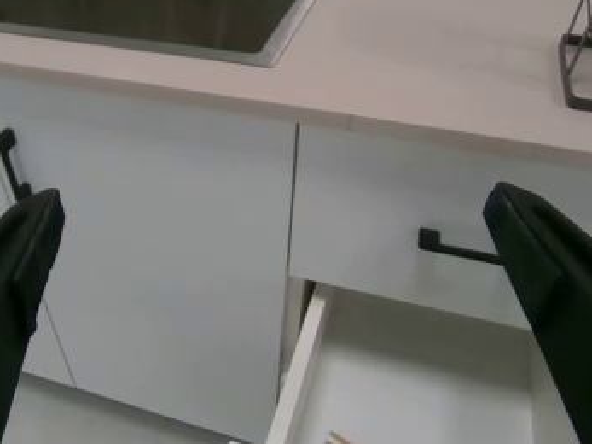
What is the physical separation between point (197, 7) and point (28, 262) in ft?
2.864

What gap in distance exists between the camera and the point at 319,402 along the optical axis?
2.363 feet

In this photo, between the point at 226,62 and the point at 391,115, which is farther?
the point at 226,62

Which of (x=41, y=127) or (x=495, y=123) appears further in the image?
(x=41, y=127)

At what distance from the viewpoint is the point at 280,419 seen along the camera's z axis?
564mm

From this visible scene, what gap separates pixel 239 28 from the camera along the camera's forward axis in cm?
89.3

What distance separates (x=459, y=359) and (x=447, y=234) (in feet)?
0.955

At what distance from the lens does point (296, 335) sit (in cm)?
72.2

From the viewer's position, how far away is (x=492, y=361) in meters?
0.791

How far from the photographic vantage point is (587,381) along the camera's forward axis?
0.327 ft

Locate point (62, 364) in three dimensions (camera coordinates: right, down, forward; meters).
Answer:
(-0.394, 0.240, 0.895)

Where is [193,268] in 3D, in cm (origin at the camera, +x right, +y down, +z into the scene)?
(-12.8, 5.8, 67.9)

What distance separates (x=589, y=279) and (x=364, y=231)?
485 millimetres

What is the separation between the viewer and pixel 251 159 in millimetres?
561

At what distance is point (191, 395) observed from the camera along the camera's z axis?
85.7 cm

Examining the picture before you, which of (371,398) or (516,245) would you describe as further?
(371,398)

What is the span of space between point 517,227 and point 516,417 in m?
0.697

